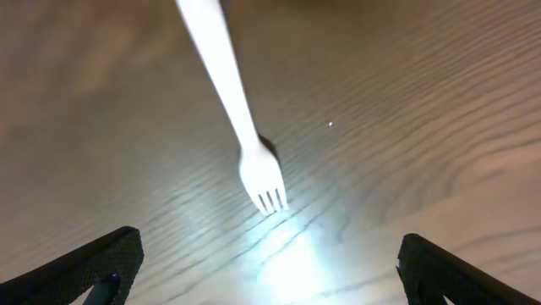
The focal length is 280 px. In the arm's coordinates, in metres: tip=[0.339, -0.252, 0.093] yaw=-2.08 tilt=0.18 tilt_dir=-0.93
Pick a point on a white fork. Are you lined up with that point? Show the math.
White fork: pixel (201, 13)
Where the gripper would land: (258, 164)
Error right in the image ≈ -0.033 m
Error up in the image ≈ 0.095 m
Image right, in the arm's axes = (cos(yaw), sin(yaw)) = (cos(-2.08), sin(-2.08)) = (-0.487, -0.873)
Image up, in the arm's axes = (-sin(yaw), cos(yaw)) = (0.873, -0.487)
Move = error right * image right + error up * image up = -0.033 * (-0.487, -0.873) + 0.095 * (0.873, -0.487) = (0.099, -0.017) m
New position = tip + move = (0.339, -0.252) + (0.099, -0.017) = (0.438, -0.269) m
Length of the move = sqrt(0.099^2 + (-0.017)^2) = 0.100 m
Lined up (within 0.02 m)? 0.100 >= 0.02, so no
